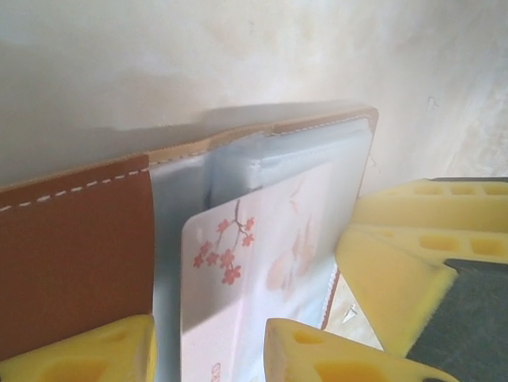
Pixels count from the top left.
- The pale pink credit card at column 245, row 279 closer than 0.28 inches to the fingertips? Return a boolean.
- false
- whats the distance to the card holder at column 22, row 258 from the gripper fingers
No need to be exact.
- 2 inches
